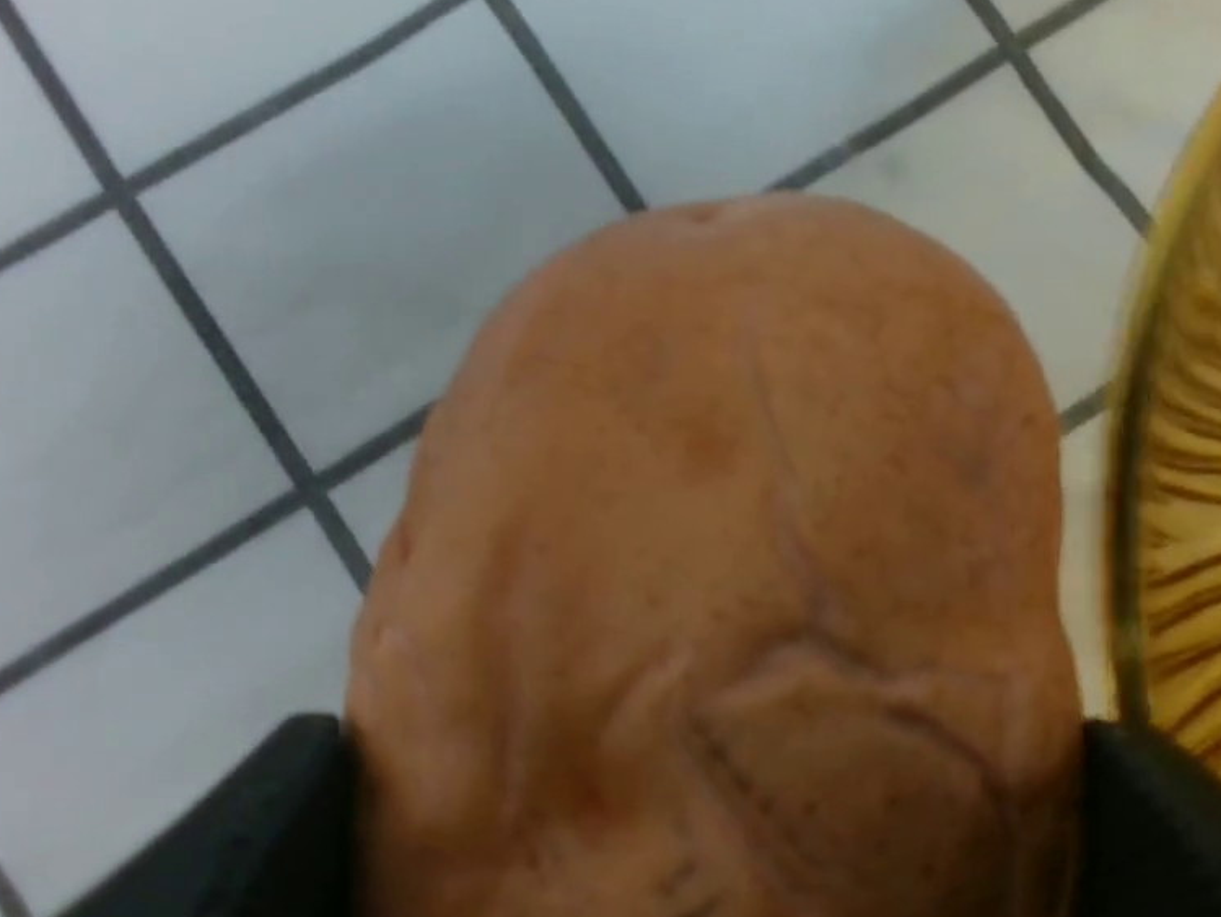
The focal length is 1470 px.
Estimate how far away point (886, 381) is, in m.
0.103
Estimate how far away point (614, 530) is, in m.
0.099
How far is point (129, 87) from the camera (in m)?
0.175
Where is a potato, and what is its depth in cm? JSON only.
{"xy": [728, 562], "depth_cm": 9.7}
